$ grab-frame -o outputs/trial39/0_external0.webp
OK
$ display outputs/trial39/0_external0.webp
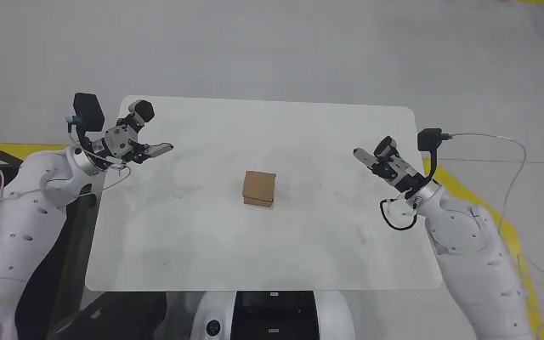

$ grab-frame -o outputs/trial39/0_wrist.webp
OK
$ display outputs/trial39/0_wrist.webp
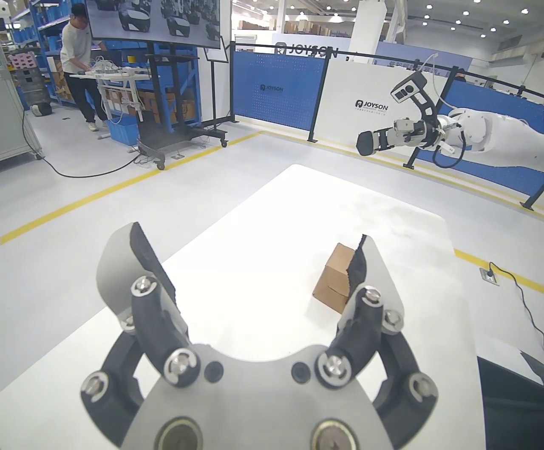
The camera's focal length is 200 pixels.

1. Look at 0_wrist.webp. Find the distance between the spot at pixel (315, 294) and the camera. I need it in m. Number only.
0.38
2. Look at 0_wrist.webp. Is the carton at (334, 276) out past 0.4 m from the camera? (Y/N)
N
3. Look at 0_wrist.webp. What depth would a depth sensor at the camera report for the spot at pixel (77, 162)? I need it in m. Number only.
2.04
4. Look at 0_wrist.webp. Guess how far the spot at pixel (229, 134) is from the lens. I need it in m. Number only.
3.14
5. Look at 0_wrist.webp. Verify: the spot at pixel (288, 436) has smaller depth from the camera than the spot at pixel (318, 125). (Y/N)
Y
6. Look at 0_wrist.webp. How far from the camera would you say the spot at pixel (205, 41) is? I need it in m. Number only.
1.94
